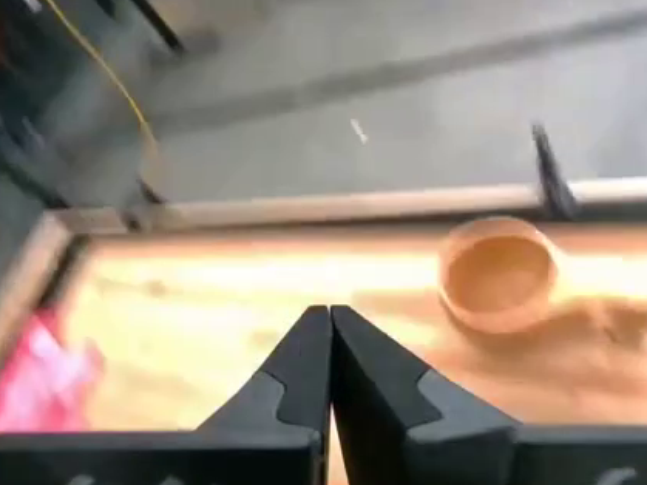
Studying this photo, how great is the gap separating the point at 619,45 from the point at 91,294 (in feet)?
5.770

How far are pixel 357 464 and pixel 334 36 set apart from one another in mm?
2760

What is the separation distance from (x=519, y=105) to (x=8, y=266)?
286.8cm

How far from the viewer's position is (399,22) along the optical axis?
2.387 meters

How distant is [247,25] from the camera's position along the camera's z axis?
320.1 cm

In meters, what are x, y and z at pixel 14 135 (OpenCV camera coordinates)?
(-2.119, -0.737, 3.277)

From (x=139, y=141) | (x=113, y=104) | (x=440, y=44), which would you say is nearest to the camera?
(x=440, y=44)

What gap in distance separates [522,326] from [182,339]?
397 mm

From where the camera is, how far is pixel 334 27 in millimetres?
2662

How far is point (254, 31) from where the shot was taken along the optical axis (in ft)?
10.192

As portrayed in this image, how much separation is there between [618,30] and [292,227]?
164.5cm

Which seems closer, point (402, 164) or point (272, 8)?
point (402, 164)

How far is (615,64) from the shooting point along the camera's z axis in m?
1.652

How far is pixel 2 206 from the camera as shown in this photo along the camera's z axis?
10.812ft

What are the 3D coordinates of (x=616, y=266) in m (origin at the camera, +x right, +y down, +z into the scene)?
(0.234, 0.019, 0.418)

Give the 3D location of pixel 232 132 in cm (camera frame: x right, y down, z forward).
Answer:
(-47.4, -57.1, 257.3)

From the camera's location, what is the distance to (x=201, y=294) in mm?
631

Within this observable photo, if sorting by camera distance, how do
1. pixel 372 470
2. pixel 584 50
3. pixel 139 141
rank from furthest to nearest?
pixel 139 141, pixel 584 50, pixel 372 470

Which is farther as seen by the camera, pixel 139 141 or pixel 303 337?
pixel 139 141

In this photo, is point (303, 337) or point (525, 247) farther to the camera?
point (525, 247)

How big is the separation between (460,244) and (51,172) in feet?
11.675

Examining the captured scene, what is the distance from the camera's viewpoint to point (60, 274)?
0.811m

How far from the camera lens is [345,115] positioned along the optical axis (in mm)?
2189
